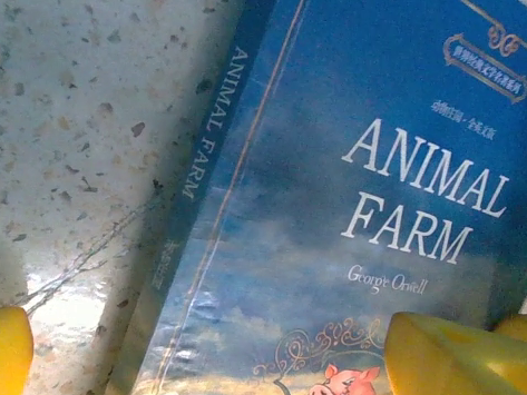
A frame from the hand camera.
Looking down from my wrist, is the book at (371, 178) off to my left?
No
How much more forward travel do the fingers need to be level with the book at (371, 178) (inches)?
1.4
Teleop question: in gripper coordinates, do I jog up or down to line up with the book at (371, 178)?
up
